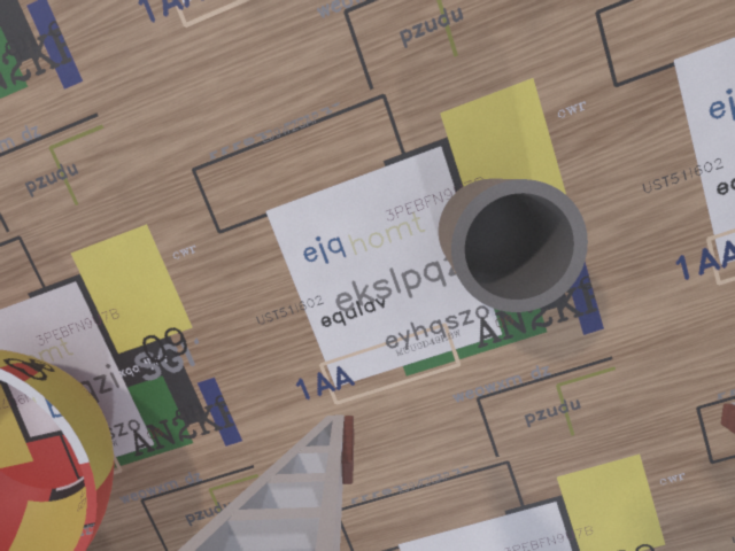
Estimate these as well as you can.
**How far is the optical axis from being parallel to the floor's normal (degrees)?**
12°.

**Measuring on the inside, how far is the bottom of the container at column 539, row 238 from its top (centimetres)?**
4.6 centimeters.

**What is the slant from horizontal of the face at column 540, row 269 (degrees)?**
90°.

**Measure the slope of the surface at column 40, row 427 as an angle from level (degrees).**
0°.

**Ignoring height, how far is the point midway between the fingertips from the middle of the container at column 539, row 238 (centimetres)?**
3.7 centimeters.

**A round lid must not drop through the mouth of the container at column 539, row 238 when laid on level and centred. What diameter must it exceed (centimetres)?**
3.7 centimeters.

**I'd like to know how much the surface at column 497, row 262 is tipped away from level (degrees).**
0°.

